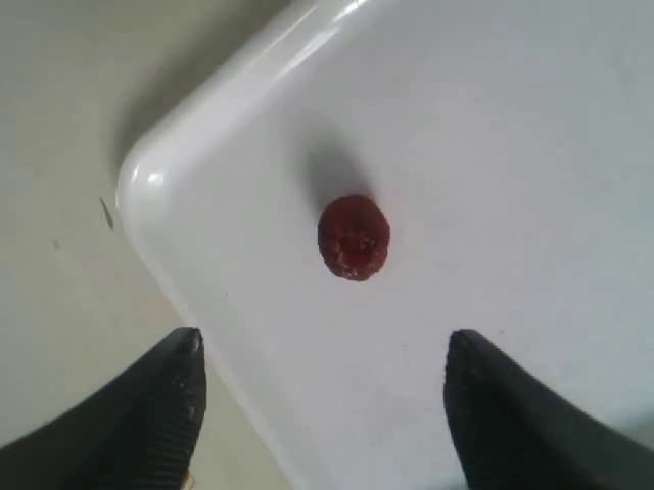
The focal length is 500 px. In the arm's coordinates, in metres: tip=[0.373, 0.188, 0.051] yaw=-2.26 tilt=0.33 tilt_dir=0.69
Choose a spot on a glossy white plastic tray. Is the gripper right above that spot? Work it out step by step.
Glossy white plastic tray: pixel (494, 121)
Where the gripper would land: (370, 281)
Error right in the picture: about 0.033 m
Error up in the picture: about 0.052 m
Picture right, in the arm's axes = (cos(yaw), sin(yaw)) = (cos(-2.26), sin(-2.26)) = (-0.636, -0.772)
Picture up, in the arm's axes = (-sin(yaw), cos(yaw)) = (0.772, -0.636)
Move = error right * picture right + error up * picture up = 0.033 * (-0.636, -0.772) + 0.052 * (0.772, -0.636) = (0.019, -0.059) m
Goal = tip + move = (0.373, 0.188) + (0.019, -0.059) = (0.392, 0.129) m
Distance to move = sqrt(0.019^2 + (-0.059)^2) = 0.062 m
Lined up (within 0.02 m)? 0.062 >= 0.02, so no
